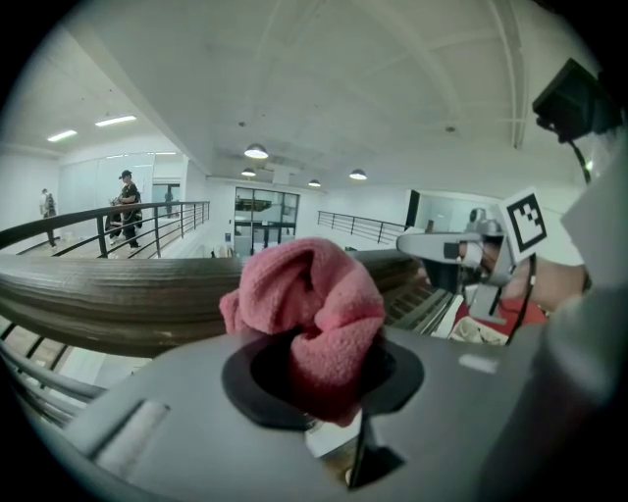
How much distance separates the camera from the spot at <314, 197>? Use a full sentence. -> Along the camera's viewing axis, the spot at <314, 197> is 8331 millimetres out.
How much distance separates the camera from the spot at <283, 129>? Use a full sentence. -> Along the camera's viewing axis, the spot at <283, 129> is 3872 millimetres out.
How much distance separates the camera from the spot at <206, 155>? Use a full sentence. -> Along the camera's viewing axis, the spot at <206, 155> is 3654 millimetres out.
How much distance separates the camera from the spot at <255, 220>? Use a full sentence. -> Along the camera's viewing axis, the spot at <255, 220> is 7370 millimetres out.
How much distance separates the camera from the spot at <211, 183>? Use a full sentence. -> Along the camera's viewing axis, the spot at <211, 183> is 5531 millimetres out.
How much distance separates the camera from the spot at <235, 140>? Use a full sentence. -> Along the camera's viewing axis, the spot at <235, 140> is 4246 millimetres out.
